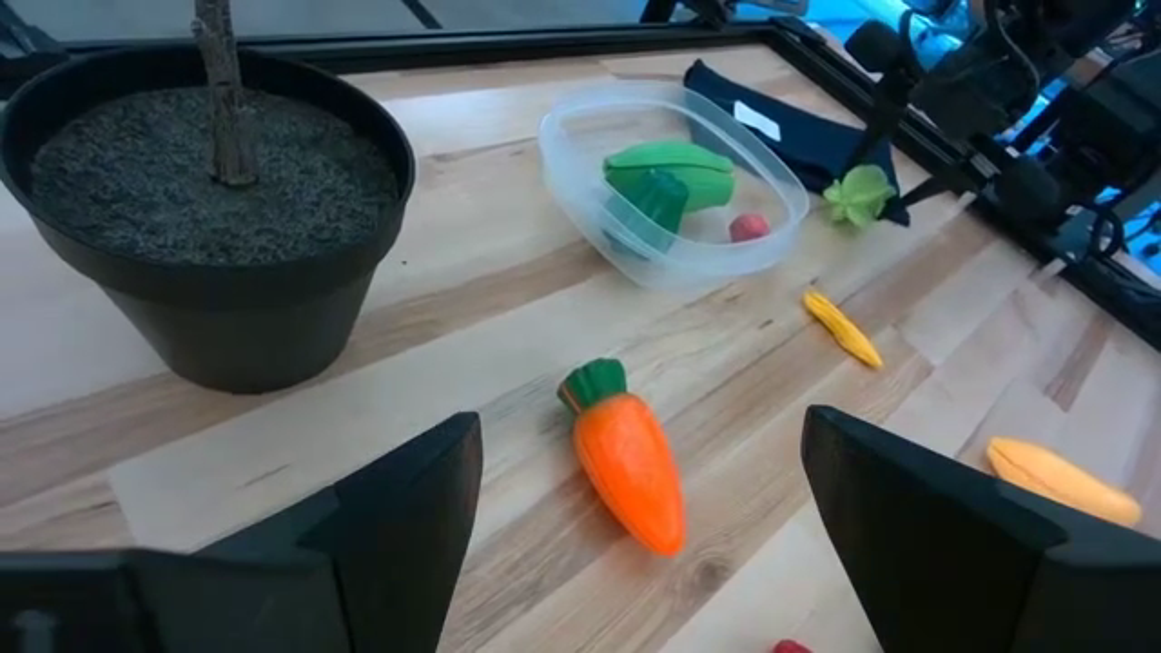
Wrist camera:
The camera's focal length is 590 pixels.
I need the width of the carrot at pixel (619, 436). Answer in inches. 1.5in or so.
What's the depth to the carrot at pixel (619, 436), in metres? I'd say 0.259m.
